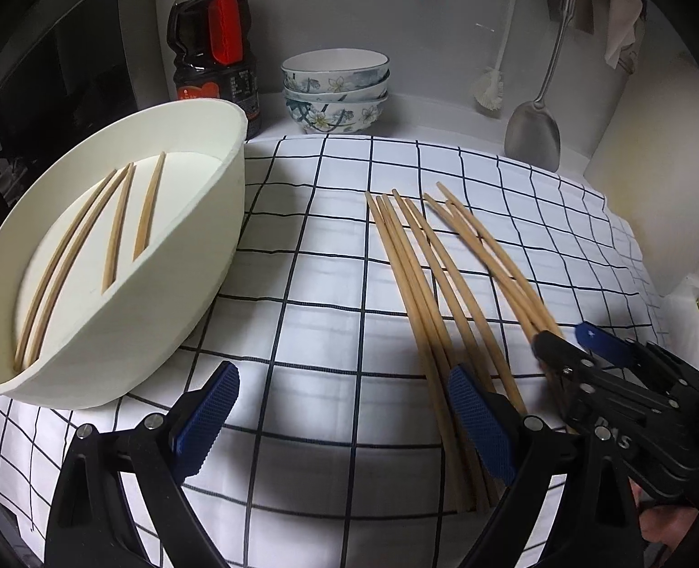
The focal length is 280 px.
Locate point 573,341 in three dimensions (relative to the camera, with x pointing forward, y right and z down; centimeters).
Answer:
(16.0, 17.4, 4.4)

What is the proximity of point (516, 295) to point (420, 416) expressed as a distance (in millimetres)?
116

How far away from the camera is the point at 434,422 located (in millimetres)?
129

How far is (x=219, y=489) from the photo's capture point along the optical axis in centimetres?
9.8

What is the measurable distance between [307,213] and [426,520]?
0.717ft

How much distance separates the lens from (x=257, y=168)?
24.1 cm

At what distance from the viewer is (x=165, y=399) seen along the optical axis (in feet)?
0.397

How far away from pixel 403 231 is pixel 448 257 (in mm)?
39

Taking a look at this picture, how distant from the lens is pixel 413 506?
0.335 feet

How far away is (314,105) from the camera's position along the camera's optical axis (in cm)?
23.3

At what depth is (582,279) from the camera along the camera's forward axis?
0.196m

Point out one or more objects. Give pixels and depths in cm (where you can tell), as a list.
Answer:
- metal spatula [533, 130]: 24.7 cm
- cream bowl [199, 266]: 11.6 cm
- brush [490, 93]: 28.1 cm
- dark sauce bottle [215, 52]
- checked cloth [326, 302]: 16.7 cm

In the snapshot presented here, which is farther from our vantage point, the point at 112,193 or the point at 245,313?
the point at 112,193

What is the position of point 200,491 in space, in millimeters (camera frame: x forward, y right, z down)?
(95, -74, 103)

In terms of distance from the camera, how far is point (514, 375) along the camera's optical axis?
0.478 ft

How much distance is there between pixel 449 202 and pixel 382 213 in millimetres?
69

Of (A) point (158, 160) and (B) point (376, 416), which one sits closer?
(B) point (376, 416)

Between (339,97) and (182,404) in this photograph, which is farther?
(339,97)
